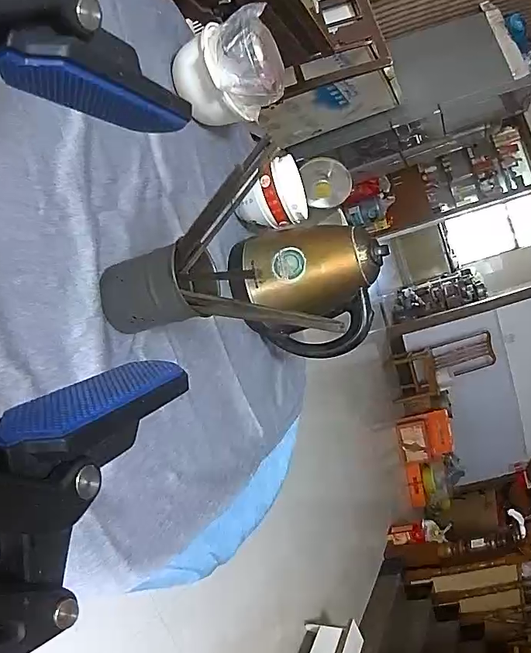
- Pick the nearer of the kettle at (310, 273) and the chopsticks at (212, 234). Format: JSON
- {"result": "chopsticks"}
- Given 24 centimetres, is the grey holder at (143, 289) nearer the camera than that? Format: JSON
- {"result": false}
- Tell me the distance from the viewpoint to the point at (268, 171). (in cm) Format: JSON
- {"result_cm": 73.6}
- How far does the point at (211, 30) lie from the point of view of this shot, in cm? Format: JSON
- {"result_cm": 65.4}
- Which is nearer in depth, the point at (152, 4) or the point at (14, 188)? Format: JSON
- {"result": "point at (14, 188)"}
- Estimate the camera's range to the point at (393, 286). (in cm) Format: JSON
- {"result_cm": 504.0}
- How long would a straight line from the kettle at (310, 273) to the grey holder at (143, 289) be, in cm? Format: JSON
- {"result_cm": 30.9}
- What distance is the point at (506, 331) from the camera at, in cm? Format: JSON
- {"result_cm": 436.8}
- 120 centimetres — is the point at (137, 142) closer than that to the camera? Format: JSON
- {"result": true}
